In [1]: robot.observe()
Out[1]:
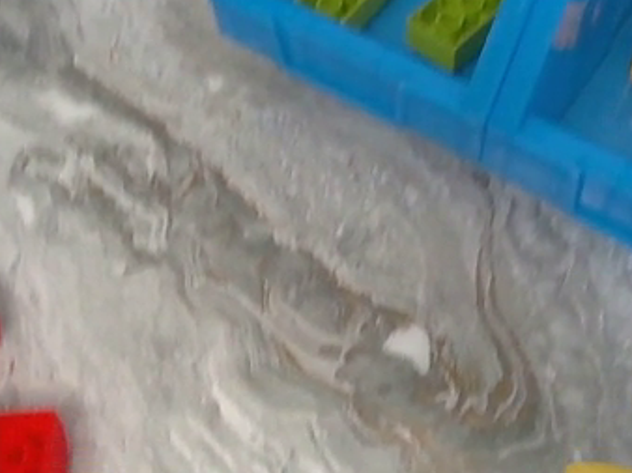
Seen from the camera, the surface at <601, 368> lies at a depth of 0.295 metres.
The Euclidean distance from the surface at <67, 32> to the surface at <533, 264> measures 0.291 metres.
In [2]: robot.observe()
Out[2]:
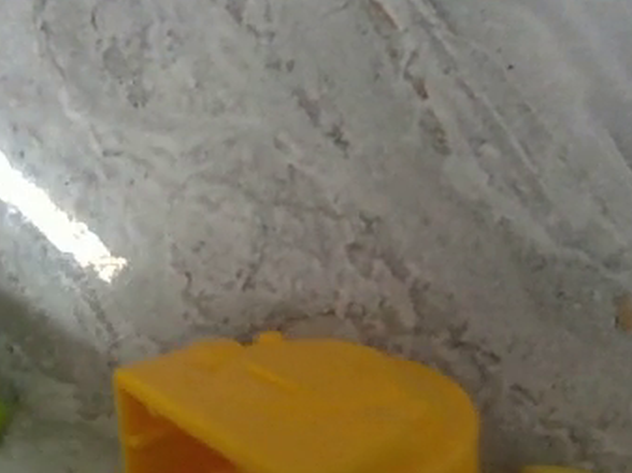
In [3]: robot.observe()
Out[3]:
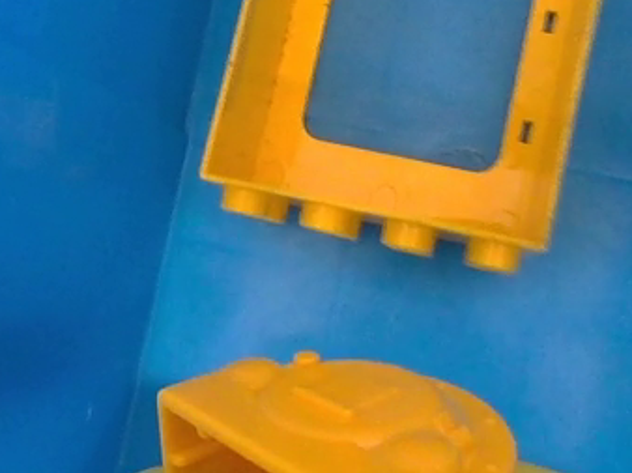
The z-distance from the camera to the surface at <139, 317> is 0.160 metres.
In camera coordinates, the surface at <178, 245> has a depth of 0.167 metres.
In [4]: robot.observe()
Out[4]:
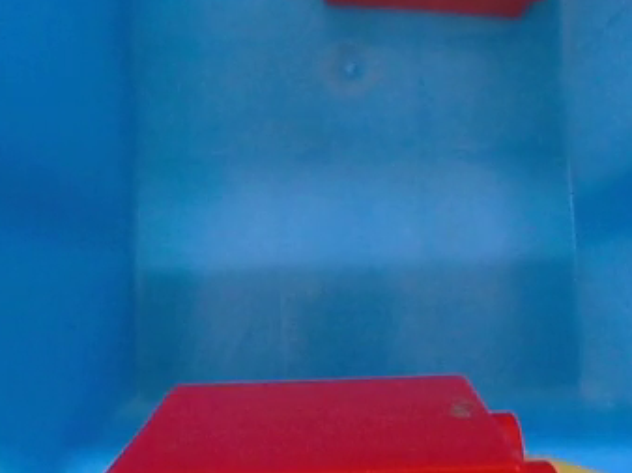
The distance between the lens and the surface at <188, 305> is 0.206 metres.
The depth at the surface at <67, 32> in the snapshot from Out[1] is 0.422 metres.
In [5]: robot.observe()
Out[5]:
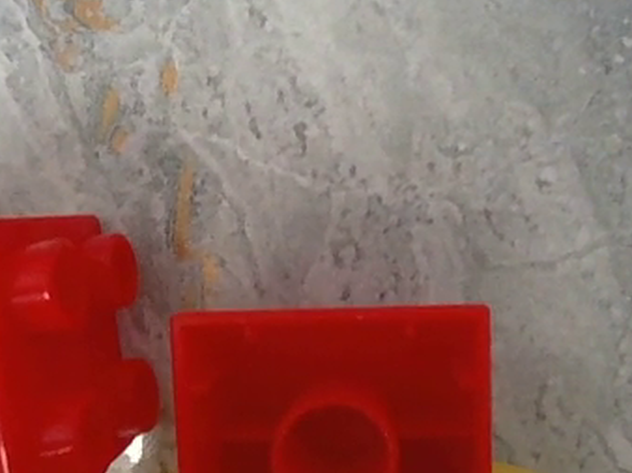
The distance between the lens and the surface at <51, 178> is 0.100 metres.
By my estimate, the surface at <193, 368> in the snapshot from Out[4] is 0.204 metres from the camera.
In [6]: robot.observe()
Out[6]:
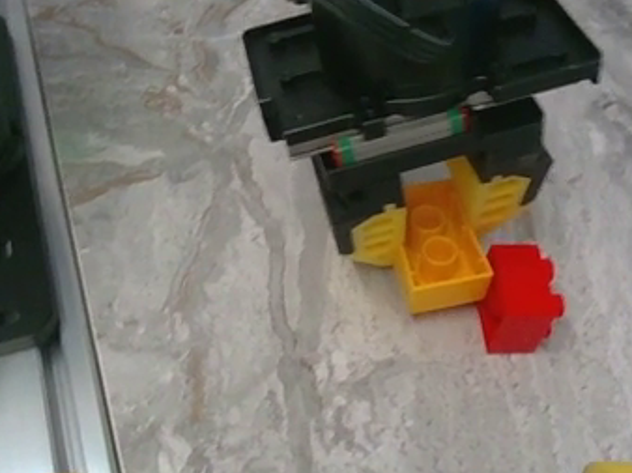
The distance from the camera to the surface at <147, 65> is 0.376 metres.
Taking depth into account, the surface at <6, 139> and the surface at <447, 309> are 0.201 metres apart.
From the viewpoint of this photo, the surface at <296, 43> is 0.243 metres away.
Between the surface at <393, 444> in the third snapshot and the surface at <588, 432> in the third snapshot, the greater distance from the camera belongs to the surface at <588, 432> in the third snapshot.
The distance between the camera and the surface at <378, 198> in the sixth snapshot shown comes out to 0.247 metres.
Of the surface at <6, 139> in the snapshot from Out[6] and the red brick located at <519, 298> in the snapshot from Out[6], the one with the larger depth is the surface at <6, 139> in the snapshot from Out[6].
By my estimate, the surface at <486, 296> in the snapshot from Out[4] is 0.204 metres from the camera.
